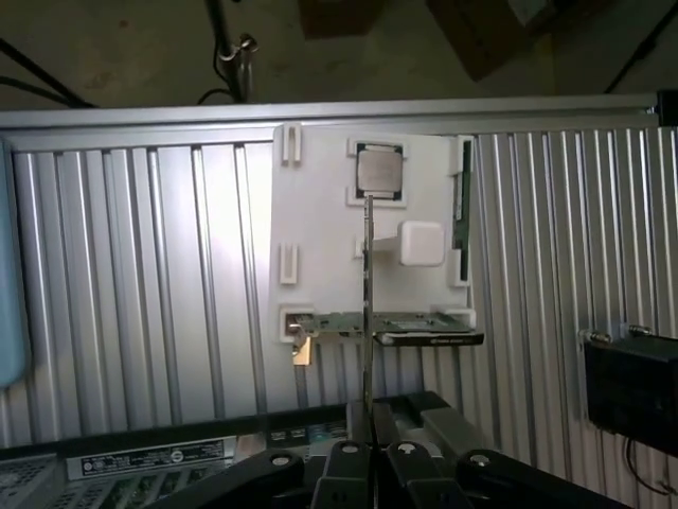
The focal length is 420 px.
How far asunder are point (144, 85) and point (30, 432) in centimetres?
108.2

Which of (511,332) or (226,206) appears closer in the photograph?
(226,206)

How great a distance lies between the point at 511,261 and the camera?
0.438 m

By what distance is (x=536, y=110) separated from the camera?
1.452 feet

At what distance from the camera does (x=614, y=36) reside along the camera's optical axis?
3.671 feet

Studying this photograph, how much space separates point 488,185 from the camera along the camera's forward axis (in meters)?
0.435

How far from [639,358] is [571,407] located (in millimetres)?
102

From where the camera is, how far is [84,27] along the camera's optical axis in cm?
116.5

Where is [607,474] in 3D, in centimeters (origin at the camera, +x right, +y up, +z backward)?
(29.5, -23.6, -45.2)

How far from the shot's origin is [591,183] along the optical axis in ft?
1.490

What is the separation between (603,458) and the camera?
1.481 feet

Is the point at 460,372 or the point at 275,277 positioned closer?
the point at 275,277

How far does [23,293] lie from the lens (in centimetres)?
34.7

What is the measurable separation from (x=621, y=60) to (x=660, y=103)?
82.7 centimetres

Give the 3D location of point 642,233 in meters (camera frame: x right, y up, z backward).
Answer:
(0.342, 0.029, -0.463)

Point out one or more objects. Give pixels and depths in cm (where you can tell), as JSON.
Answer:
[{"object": "processor chip", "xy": [379, 168], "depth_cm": 39.5}, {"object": "white holder", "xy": [318, 224], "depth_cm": 39.8}, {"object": "ram", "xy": [368, 306]}]

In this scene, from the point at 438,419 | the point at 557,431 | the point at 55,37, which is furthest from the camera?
the point at 55,37

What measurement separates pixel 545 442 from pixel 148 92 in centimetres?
125.7
